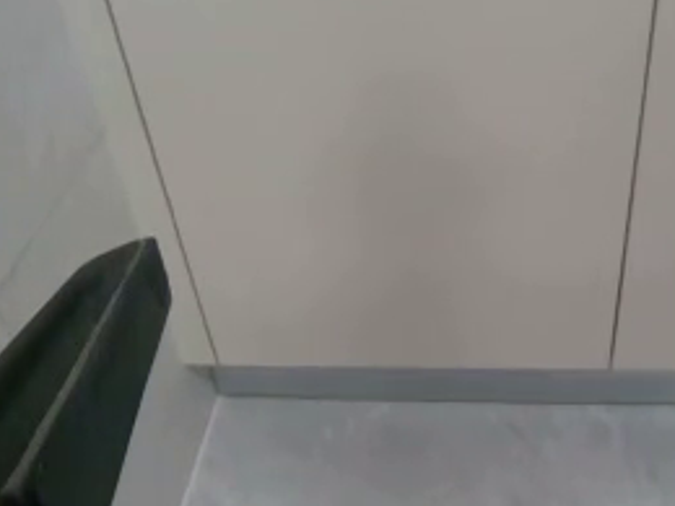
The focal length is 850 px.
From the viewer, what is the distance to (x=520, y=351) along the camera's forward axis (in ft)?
2.68

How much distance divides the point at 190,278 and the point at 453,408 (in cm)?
33.7

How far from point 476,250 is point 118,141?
0.32 metres

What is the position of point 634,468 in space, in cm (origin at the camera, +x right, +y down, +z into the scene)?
(31.5, 23.0, 85.2)

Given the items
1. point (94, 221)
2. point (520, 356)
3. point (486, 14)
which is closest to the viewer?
point (486, 14)

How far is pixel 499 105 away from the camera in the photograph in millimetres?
657

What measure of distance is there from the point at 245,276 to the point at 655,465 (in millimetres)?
472

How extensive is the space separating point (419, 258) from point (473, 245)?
5.2cm

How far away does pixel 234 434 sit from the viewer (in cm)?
95.6

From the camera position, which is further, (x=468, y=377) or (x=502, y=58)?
(x=468, y=377)

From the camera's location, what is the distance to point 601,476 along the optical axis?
0.85 metres

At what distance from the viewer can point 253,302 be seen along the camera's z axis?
82.7 cm

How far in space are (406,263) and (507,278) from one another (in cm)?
9.5

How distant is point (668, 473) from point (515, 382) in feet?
0.62

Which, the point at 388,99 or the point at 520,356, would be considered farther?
the point at 520,356

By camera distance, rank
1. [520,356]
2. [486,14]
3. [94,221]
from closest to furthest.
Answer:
[486,14] < [94,221] < [520,356]

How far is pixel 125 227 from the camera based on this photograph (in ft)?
2.51

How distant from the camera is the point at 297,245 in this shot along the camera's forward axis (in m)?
0.77

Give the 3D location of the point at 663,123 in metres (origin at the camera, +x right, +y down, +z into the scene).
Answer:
(0.257, -0.102, 0.646)

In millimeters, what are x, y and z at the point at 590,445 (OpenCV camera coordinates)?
(275, 211, 882)

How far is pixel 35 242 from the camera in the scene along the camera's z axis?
622 mm

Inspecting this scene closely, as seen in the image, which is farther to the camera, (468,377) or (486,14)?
(468,377)

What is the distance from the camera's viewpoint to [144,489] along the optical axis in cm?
79.3
